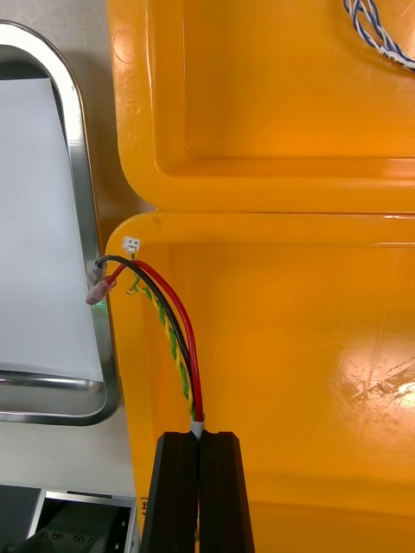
**Tell me how far it is between the surface at column 67, row 320 and the surface at column 354, row 188. Answer in a sentence.**
My estimate is 21.4 cm.

**How far apart, point to point, are the surface at column 77, row 343 and the surface at column 290, row 388? Answer in a sentence.**
I get 17.0 cm.

**i need the depth for the surface at column 210, row 31
Tell me briefly.**
Roughly 18.2 cm.

**Give me the range from the camera to the surface at column 67, row 320. Answer in a sentence.**
I'd say 25.9 cm.

**For this photo, is the surface at column 364, row 354 or the surface at column 354, row 188 closer to the camera? Answer in a sentence.**
The closer one is the surface at column 354, row 188.

**Find the distance between the surface at column 290, row 388 and the camera. Answer in a sentence.**
I'd say 26.5 cm.

